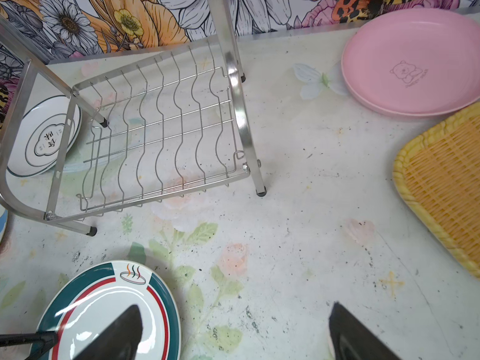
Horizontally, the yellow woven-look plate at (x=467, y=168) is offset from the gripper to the right.
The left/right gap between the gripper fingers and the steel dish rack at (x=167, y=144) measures 4.9 inches to the left.
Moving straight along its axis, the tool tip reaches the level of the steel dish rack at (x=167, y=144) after 13.4 inches.
